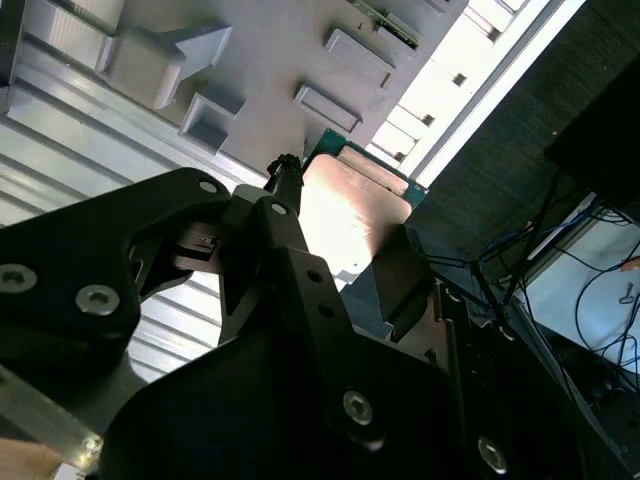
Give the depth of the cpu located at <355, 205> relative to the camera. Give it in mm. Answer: 149 mm
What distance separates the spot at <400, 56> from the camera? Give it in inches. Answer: 12.1 in
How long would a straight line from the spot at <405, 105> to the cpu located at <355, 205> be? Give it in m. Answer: 0.219 m
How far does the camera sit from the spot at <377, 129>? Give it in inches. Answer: 13.4 in
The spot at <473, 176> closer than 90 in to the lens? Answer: Yes
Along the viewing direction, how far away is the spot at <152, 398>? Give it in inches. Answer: 2.3 in
